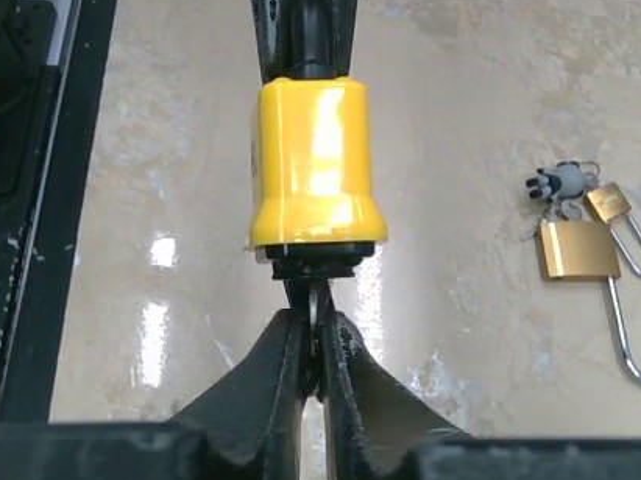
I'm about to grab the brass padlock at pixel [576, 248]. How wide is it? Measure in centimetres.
Maybe 5.8cm.
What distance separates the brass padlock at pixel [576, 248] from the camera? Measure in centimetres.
Close to 46.4cm.
